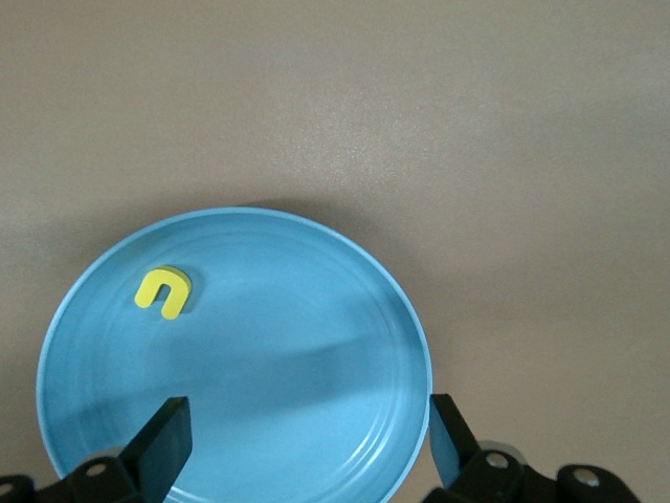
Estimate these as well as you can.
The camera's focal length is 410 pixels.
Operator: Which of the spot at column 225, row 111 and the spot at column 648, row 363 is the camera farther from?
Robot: The spot at column 648, row 363 is the farther one.
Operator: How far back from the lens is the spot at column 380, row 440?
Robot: It's 23.2 cm away.
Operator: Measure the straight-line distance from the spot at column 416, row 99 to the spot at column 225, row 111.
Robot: I'd say 10.1 cm.
